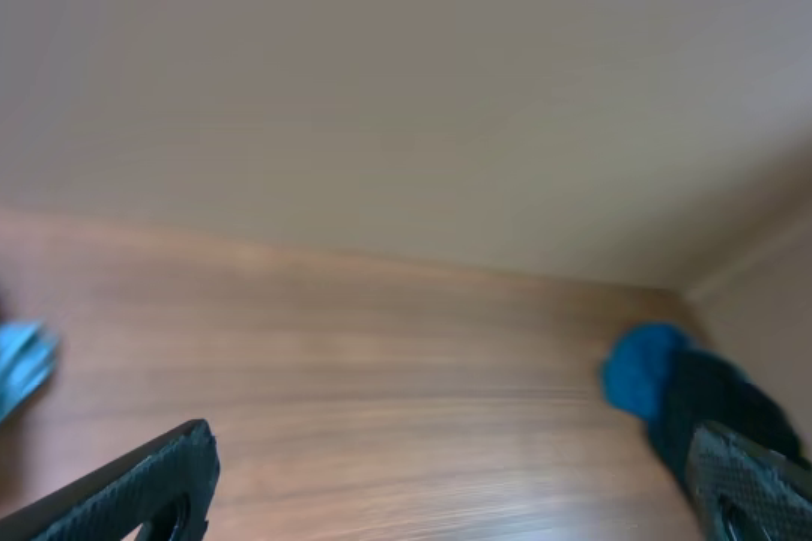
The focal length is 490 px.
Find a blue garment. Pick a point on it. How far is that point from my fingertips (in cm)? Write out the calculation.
Where the fingertips would meet: pixel (451, 444), depth ~ 9.5 cm
Blue garment: pixel (638, 367), depth ~ 84.2 cm
Forward = object depth - fingertip depth = 84.2 - 9.5 = 74.7 cm
Right of the fingertips ~ 31.6 cm
Down from the fingertips ~ 13.2 cm
Distance = sqrt(forward**2 + right**2 + down**2) = sqrt(74.7**2 + 31.6**2 + 13.2**2) = 82.2 cm
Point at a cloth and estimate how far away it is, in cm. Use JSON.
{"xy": [15, 358], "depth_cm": 42.3}
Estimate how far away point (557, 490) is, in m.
0.631
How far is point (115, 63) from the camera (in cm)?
42.0
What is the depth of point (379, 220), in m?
0.666
